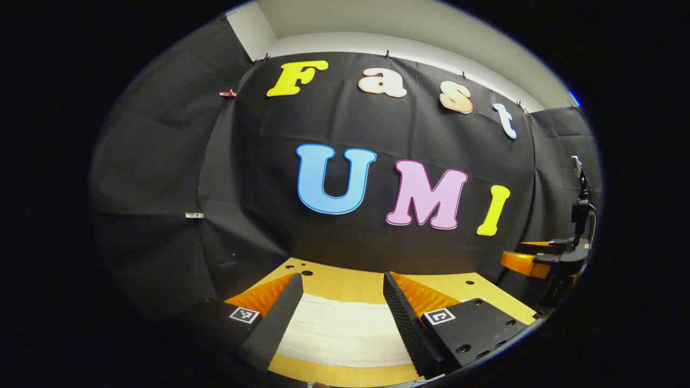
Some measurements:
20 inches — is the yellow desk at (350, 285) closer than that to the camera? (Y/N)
N.

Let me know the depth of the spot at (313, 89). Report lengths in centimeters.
63.8 centimeters.

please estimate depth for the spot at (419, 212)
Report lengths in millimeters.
667 millimeters.

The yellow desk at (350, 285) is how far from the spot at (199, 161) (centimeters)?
99.9 centimeters.

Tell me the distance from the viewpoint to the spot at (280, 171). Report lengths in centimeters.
72.2 centimeters.

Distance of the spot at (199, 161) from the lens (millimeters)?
622 millimeters.

